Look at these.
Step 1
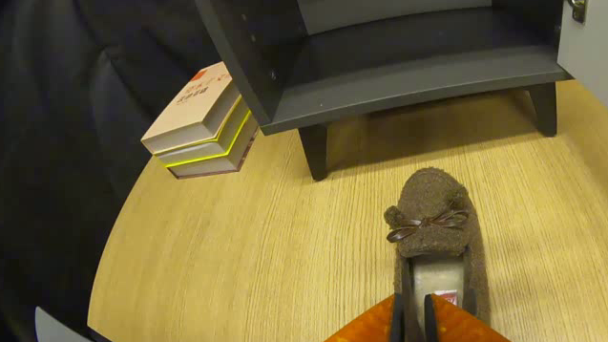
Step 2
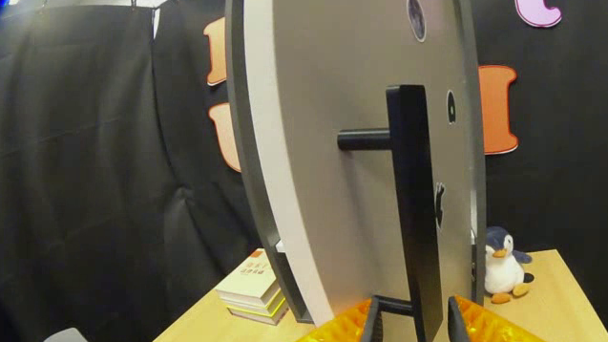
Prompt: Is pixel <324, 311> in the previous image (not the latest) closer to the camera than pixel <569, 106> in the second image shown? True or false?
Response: True.

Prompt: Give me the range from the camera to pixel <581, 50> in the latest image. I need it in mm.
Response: 533 mm.

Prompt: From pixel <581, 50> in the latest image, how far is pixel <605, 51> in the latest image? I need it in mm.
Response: 82 mm.

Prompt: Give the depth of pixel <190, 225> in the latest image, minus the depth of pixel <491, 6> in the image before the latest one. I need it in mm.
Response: 813 mm.

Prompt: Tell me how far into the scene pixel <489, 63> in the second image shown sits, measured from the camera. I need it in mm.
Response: 676 mm.

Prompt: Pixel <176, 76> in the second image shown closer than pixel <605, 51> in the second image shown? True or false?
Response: False.

